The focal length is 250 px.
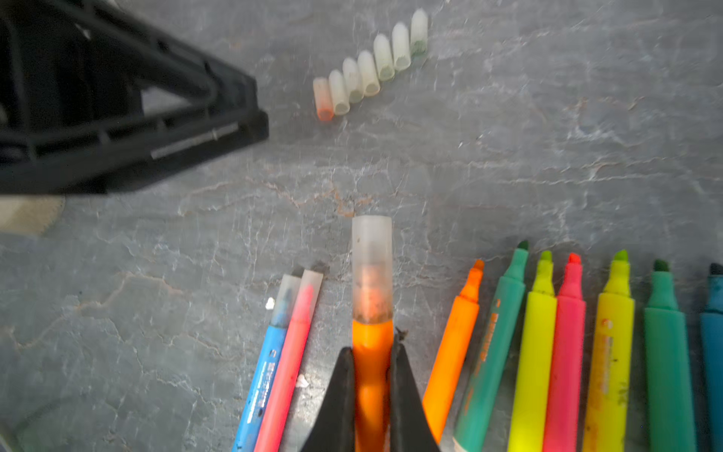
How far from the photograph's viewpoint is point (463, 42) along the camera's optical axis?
0.226m

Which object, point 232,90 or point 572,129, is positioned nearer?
point 232,90

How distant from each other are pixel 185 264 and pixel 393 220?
20.0 centimetres

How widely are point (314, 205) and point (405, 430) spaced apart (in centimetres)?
17.9

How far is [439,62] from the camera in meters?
0.228

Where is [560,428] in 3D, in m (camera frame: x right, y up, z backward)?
(0.098, -0.103, -0.132)

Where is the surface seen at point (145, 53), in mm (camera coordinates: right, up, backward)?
(-76, 51, -86)

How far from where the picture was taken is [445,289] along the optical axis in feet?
0.581

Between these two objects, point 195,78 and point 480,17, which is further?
point 480,17

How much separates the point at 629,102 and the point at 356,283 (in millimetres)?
227

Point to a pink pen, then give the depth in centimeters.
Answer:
[291,358], 17.8 centimeters

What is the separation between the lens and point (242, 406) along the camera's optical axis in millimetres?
191

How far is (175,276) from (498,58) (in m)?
0.339

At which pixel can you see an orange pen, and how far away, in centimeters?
(371,344), 8.6 centimeters

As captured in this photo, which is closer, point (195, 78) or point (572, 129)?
point (195, 78)

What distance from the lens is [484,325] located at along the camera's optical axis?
165 millimetres

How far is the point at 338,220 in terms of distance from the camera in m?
0.211

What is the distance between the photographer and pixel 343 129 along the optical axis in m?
0.235

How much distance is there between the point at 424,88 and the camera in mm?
224
